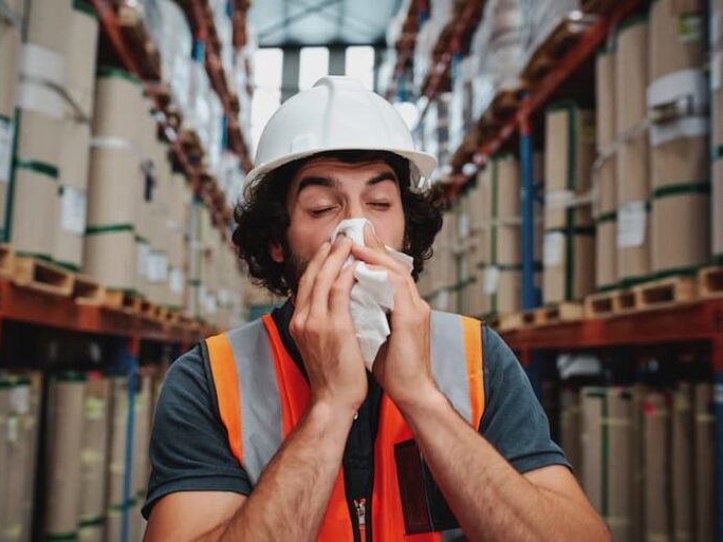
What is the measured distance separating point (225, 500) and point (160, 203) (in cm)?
447

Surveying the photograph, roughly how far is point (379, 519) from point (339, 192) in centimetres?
79

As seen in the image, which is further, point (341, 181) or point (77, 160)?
point (77, 160)

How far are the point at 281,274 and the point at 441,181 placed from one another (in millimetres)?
5995

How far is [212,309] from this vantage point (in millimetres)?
9833

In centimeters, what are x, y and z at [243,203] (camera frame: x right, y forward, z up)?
(-37, 226, 21)

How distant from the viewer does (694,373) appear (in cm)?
564

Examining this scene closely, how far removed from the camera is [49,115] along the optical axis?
3.46 m

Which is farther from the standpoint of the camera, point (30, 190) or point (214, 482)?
point (30, 190)

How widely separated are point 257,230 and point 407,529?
993mm

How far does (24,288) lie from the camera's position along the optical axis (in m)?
3.19

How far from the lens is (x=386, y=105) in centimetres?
209

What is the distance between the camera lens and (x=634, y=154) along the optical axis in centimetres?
359

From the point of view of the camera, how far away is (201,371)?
1650mm

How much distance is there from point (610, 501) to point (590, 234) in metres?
1.62

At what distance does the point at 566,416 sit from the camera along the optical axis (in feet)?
16.0

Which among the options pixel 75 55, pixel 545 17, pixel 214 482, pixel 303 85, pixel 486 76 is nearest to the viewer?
pixel 214 482

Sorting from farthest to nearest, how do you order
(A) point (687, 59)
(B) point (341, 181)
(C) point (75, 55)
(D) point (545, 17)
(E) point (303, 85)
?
(E) point (303, 85) → (D) point (545, 17) → (C) point (75, 55) → (A) point (687, 59) → (B) point (341, 181)

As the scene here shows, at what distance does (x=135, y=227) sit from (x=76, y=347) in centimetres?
131

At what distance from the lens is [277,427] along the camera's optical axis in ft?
5.18

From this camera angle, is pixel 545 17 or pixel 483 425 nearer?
pixel 483 425

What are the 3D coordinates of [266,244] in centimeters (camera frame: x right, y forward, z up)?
(-29, 218, 8)

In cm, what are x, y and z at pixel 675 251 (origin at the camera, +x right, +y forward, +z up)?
(135, 311, 8)
